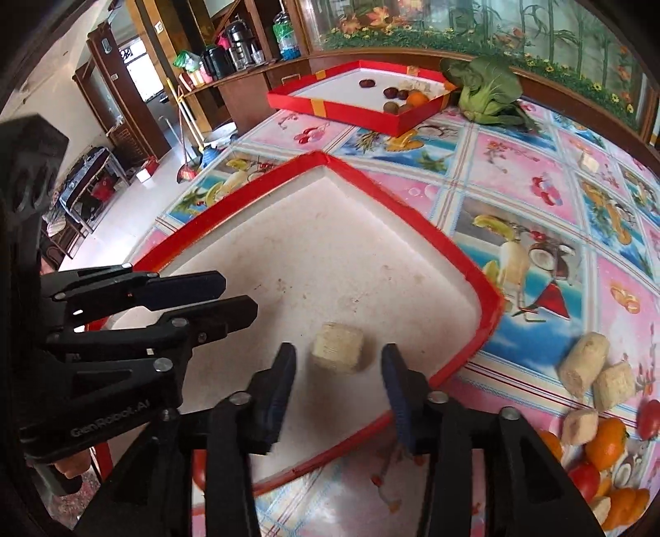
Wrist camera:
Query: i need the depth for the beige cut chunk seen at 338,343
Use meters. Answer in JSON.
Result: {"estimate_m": 0.121}
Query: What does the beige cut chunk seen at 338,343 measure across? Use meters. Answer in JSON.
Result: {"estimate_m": 0.024}
